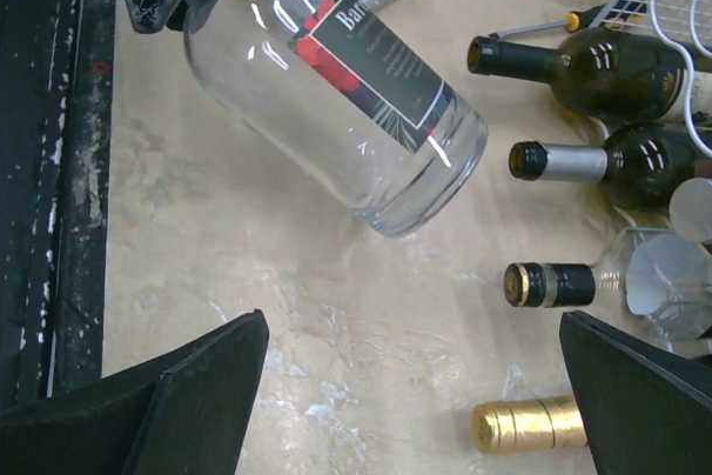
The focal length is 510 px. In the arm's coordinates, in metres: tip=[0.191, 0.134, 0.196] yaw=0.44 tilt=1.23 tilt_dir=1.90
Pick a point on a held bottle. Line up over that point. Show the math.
Held bottle: at (338, 87)
Spot straight below the gripper: (321, 397)
Error right in the image ≈ -0.020 m (measured in the arm's xy plane; from this camera angle, the point appears right of the landing spot)
Error up in the image ≈ 0.127 m
Image right, in the arm's axes = (cos(yaw), sin(yaw)) = (cos(0.44), sin(0.44)) = (0.905, 0.426)
Image up, in the arm's axes = (-sin(yaw), cos(yaw)) = (-0.426, 0.905)
Move = error right * image right + error up * image up = -0.020 * (0.905, 0.426) + 0.127 * (-0.426, 0.905) = (-0.072, 0.106) m
Goal = tip + move = (0.191, 0.134) + (-0.072, 0.106) = (0.119, 0.240) m
Length of the move = sqrt((-0.072)^2 + 0.106^2) = 0.128 m
Lined up before moving (within 0.02 m)? 0.128 >= 0.02, so no
